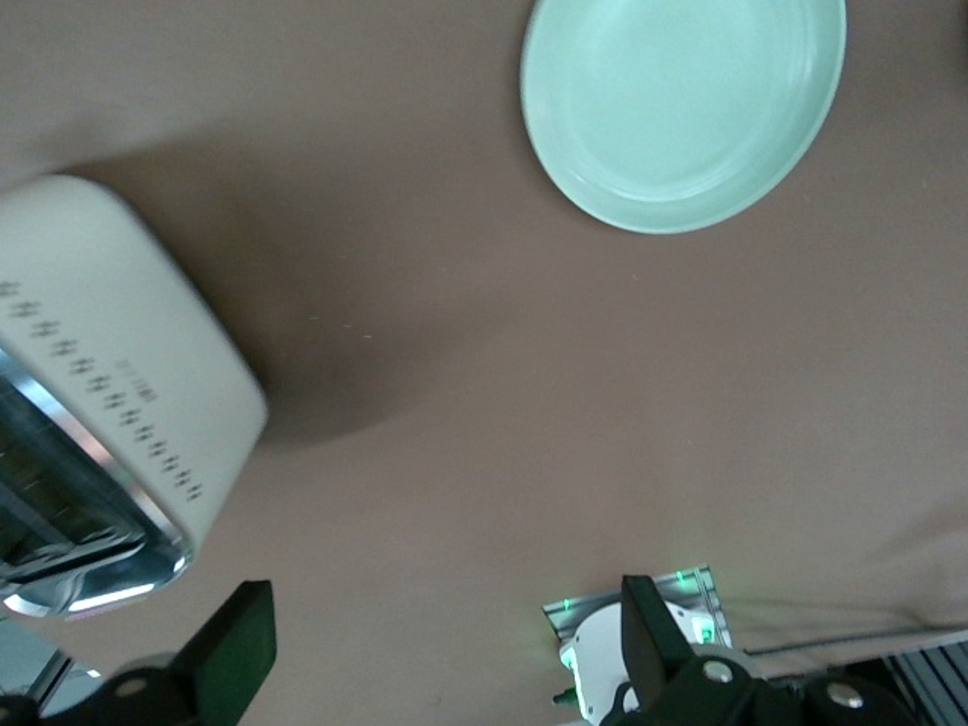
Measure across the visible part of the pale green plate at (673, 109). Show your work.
Physical size ~ 19.6 cm
Edges: (525, 116), (825, 116)
Size in the image = 825 - 525 = 300 px
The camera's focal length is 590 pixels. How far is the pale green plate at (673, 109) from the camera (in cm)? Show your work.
Distance from the camera = focal length * physical size / size in the image = 590 * 19.6 / 300 = 38.5 cm
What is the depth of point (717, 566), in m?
0.648
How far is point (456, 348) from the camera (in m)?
0.496
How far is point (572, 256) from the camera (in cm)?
45.2
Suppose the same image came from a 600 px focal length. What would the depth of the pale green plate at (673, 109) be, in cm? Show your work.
Distance from the camera = focal length * physical size / size in the image = 600 * 19.6 / 300 = 39.2 cm
